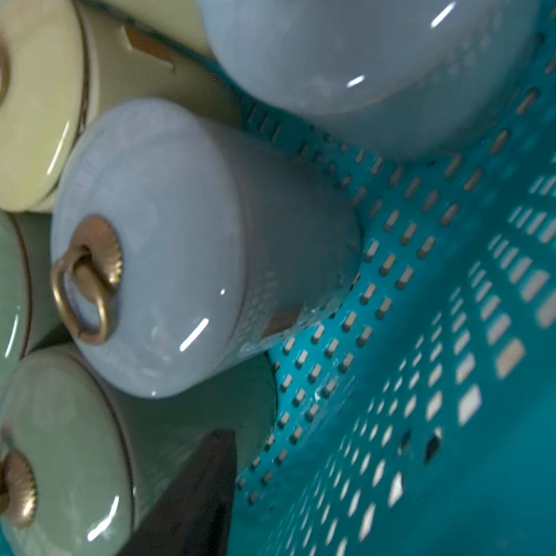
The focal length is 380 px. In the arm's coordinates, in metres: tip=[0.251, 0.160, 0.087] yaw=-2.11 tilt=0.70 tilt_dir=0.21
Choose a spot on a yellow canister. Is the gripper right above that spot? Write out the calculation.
Yellow canister: pixel (50, 62)
Going straight down, the gripper lands at: (313, 459)
Error right in the image ≈ -0.094 m
Error up in the image ≈ 0.110 m
Image right, in the arm's axes = (cos(yaw), sin(yaw)) = (cos(-2.11), sin(-2.11)) = (-0.513, -0.858)
Image up, in the arm's axes = (-sin(yaw), cos(yaw)) = (0.858, -0.513)
Move = error right · image right + error up · image up = -0.094 · (-0.513, -0.858) + 0.110 · (0.858, -0.513) = (0.143, 0.024) m
New position = tip + move = (0.251, 0.160) + (0.143, 0.024) = (0.394, 0.184) m
Length of the move = √(0.143² + 0.024²) = 0.145 m
Lined up (within 0.02 m)? 0.145 ≥ 0.02, so no
